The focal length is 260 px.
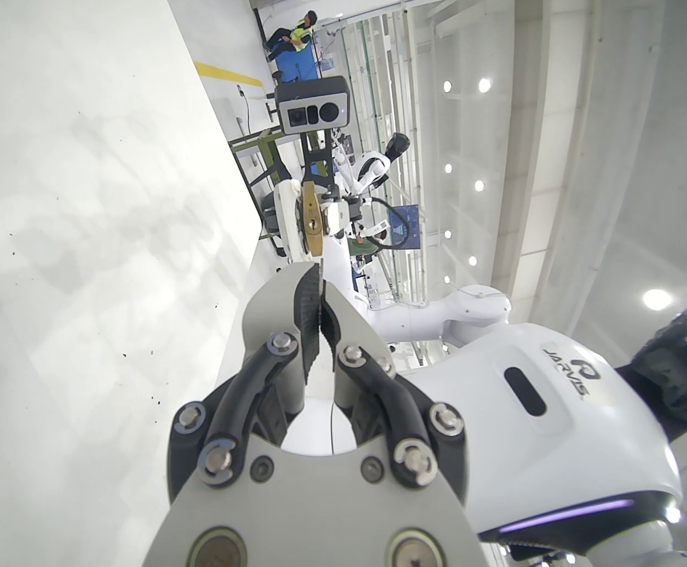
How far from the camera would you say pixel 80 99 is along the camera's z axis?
0.218 meters

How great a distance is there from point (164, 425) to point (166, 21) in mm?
641

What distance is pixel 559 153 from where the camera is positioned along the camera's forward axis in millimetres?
3404

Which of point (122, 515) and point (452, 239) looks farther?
point (452, 239)

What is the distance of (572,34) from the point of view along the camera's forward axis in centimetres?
267.6

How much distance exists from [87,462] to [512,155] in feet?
16.729

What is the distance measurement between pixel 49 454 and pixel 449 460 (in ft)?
0.800

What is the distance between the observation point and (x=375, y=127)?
5379 mm

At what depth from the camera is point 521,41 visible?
324.5 centimetres

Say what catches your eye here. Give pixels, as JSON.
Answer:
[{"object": "key", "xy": [321, 267]}]

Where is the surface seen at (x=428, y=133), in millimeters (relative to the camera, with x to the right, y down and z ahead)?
(1695, -2981, 5268)

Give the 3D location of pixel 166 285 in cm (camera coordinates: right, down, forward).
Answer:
(-21.3, 0.2, 29.7)

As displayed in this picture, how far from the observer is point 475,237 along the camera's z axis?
520.2 cm

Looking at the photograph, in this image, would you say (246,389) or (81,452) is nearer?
(246,389)

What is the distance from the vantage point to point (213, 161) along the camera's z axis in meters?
0.493

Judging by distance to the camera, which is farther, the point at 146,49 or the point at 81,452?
the point at 146,49

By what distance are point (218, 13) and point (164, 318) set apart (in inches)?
154.23

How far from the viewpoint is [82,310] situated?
19.1 cm
